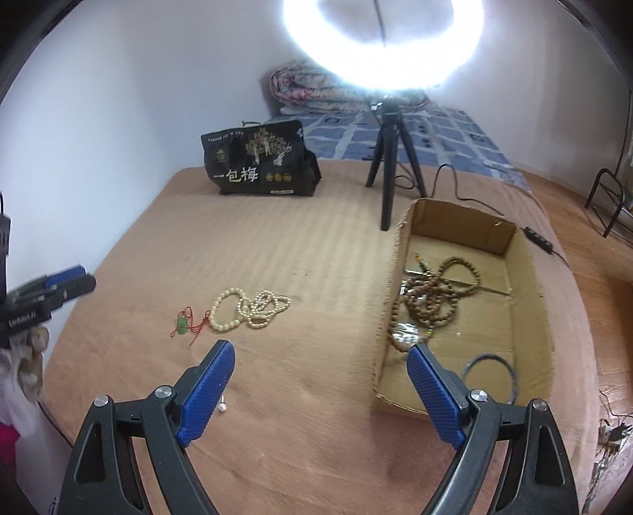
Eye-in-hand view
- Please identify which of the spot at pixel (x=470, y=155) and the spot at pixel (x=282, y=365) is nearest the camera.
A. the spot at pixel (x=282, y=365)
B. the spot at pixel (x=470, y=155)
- A.
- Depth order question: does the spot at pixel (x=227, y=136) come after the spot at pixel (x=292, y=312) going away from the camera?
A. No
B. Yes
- B.
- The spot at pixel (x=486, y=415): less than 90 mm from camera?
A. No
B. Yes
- B.
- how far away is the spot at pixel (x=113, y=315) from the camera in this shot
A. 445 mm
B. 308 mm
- B.
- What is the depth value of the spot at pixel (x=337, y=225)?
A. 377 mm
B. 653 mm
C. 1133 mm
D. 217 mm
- A.
